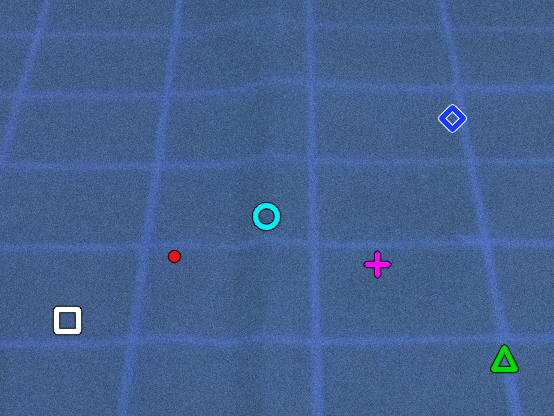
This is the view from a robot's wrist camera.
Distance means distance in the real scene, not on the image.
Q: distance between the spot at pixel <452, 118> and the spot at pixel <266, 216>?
3.0 in
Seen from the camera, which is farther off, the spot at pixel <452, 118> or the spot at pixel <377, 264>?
the spot at pixel <452, 118>
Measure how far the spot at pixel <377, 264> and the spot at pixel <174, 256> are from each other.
2.2 in
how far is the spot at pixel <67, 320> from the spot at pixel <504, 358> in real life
4.4 in
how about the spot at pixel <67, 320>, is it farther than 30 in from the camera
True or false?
false
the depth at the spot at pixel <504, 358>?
12.3 in
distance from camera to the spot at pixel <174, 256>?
13.7 in
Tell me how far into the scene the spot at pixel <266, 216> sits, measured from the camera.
14.3 in
